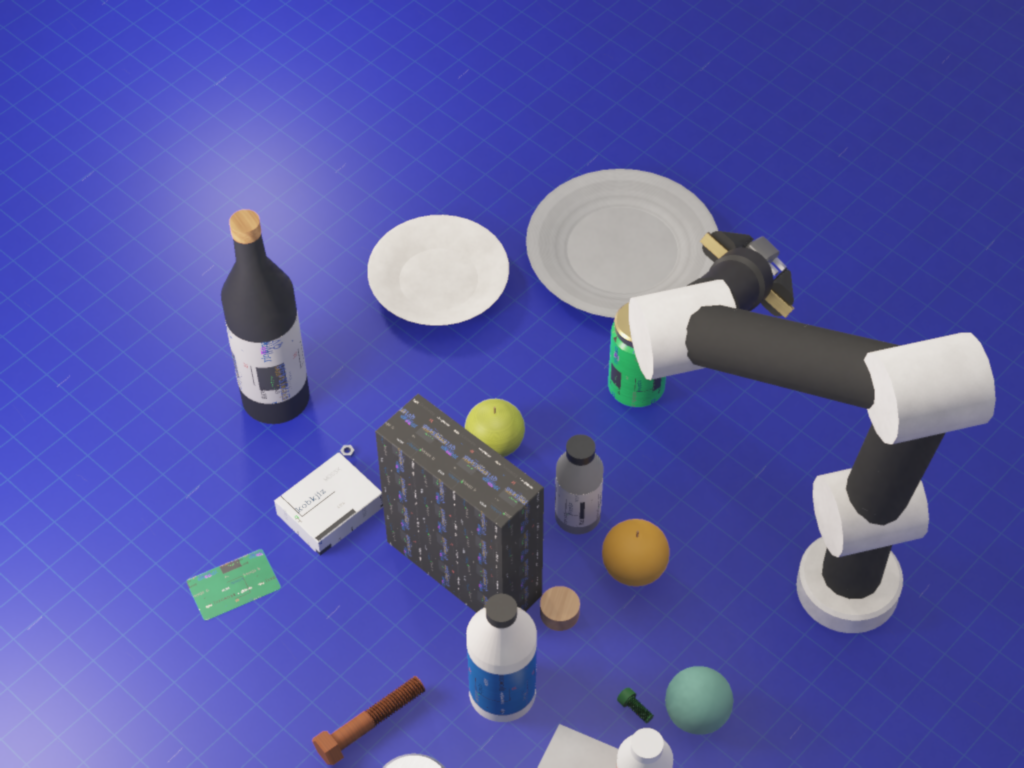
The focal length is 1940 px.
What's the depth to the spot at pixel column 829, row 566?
1.95m
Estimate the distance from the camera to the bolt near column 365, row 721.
1.90m
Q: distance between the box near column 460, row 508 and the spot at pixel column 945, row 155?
0.87m
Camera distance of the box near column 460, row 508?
1.86m
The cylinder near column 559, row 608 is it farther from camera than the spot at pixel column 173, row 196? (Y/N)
N
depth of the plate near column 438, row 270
2.26m
